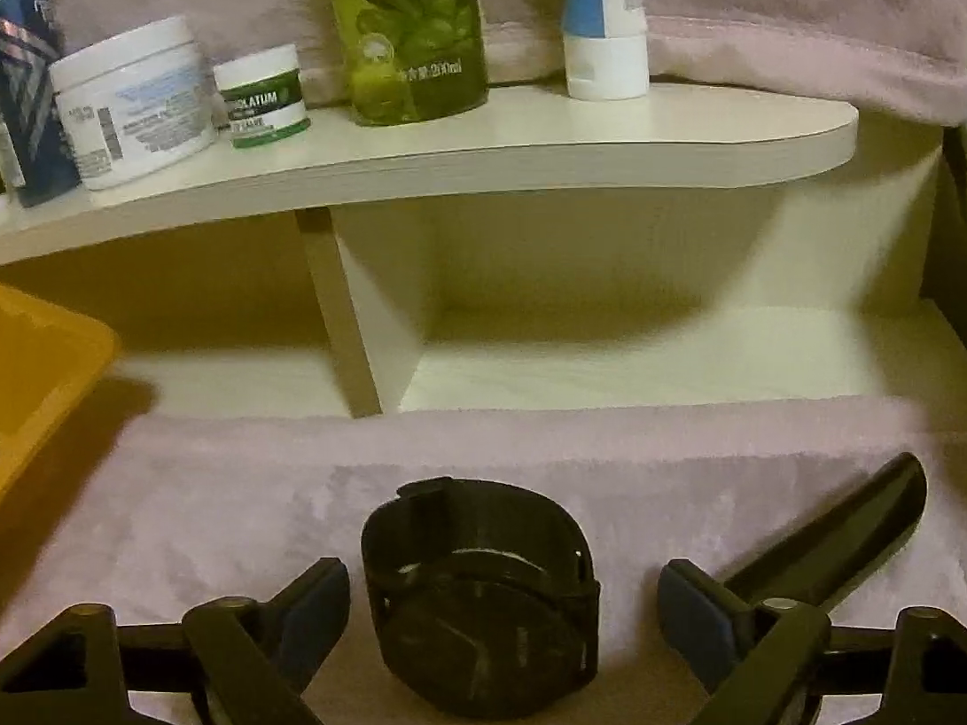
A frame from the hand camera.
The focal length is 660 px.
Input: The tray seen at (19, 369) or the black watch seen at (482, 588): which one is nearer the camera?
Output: the black watch
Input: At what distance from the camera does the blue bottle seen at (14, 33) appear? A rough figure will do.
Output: 19 cm
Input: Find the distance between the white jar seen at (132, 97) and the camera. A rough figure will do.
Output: 20 cm
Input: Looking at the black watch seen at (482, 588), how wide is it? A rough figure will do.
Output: 5 cm
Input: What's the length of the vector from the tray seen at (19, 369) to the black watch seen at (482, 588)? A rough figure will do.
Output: 23 cm
